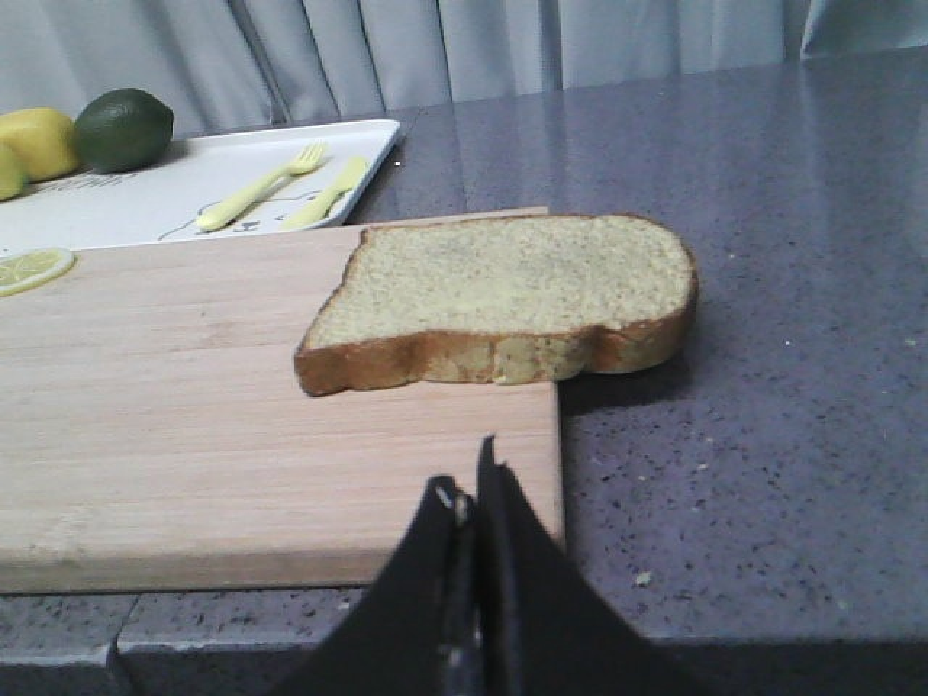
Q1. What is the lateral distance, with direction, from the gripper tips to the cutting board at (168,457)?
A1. left by 9.8 cm

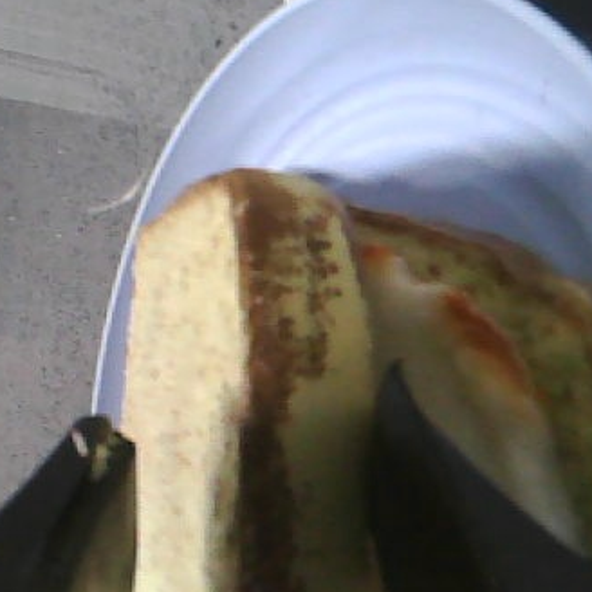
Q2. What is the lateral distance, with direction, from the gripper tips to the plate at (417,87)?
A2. right by 3.6 cm

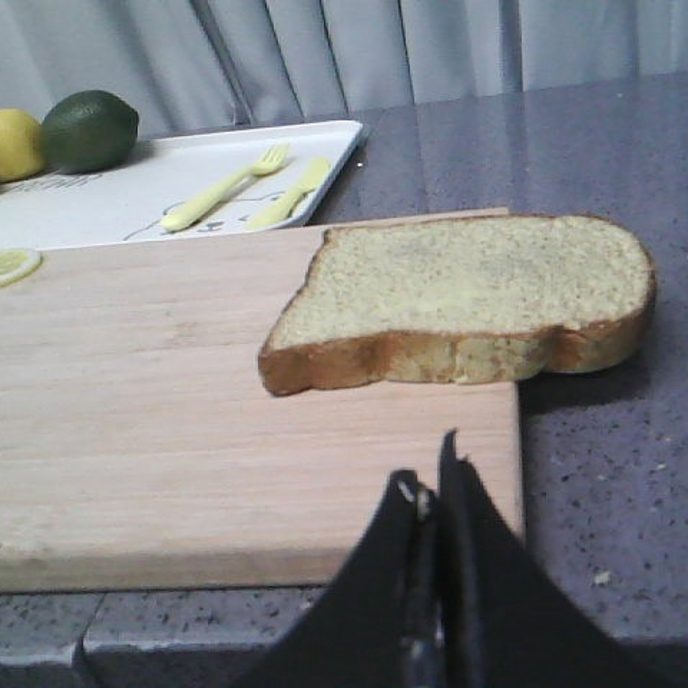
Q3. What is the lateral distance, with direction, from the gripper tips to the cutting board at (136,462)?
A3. left by 9.6 cm

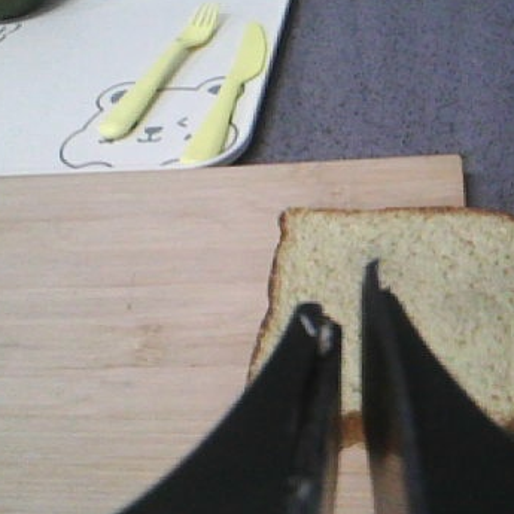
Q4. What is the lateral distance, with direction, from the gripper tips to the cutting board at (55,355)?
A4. left by 12.7 cm

